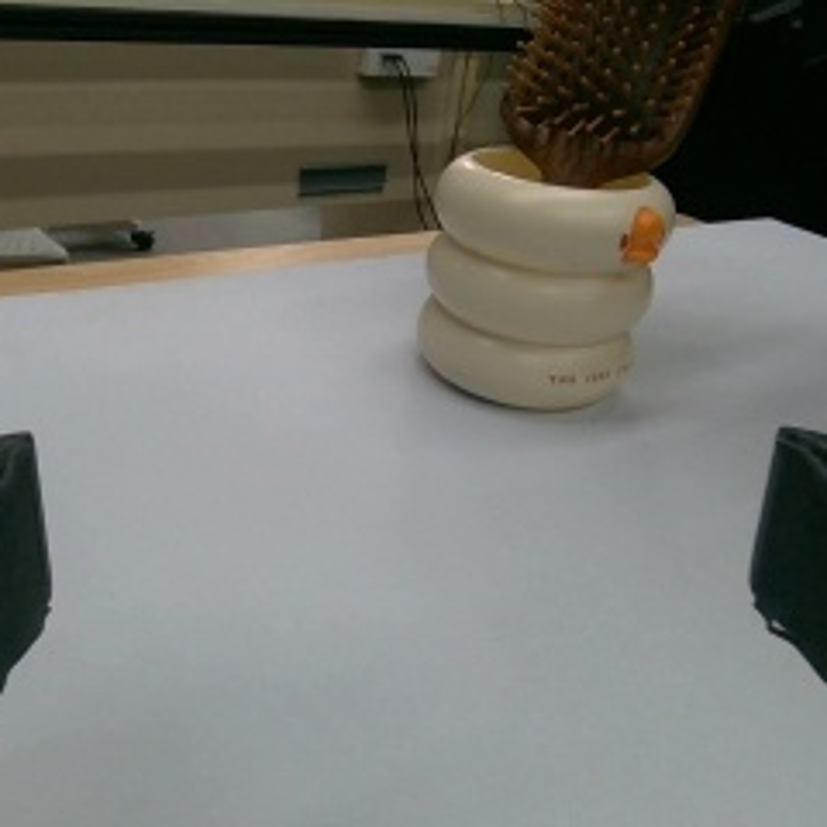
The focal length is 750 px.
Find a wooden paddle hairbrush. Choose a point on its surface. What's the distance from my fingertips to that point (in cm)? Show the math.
Where the fingertips would meet: pixel (389, 456), depth ~ 11.2 cm
Wooden paddle hairbrush: pixel (611, 70), depth ~ 31.0 cm
Ahead = object depth - fingertip depth = 31.0 - 11.2 = 19.8 cm
Right of the fingertips ~ 11.2 cm
Down from the fingertips ~ -14.9 cm
Straight-line distance = sqrt(ahead**2 + right**2 + down**2) = sqrt(19.8**2 + 11.2**2 + (-14.9)**2) = 27.2 cm
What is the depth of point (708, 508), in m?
0.282
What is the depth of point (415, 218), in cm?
173.0
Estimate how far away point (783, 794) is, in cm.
18.1
